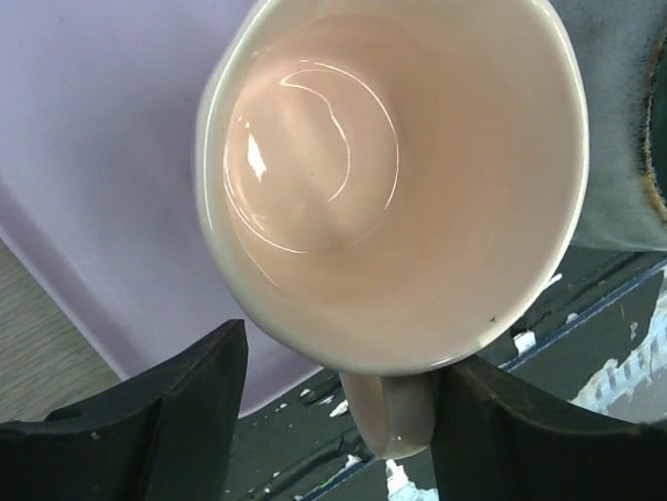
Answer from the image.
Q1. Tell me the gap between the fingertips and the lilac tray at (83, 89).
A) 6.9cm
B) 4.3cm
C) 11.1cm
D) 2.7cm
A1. C)

